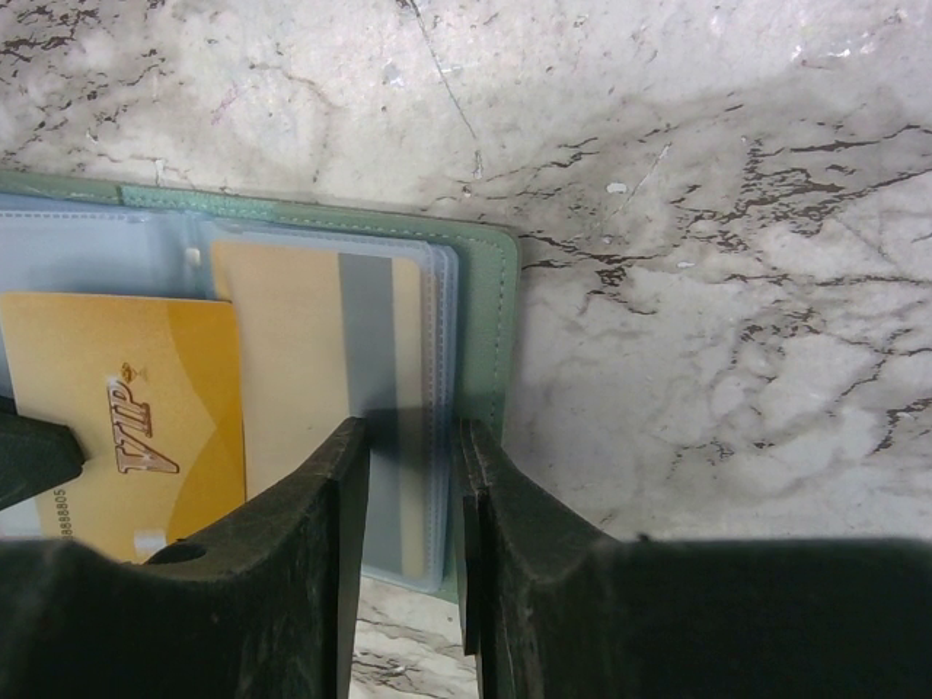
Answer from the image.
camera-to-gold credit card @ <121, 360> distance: 15 centimeters
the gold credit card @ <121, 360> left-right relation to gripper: Left
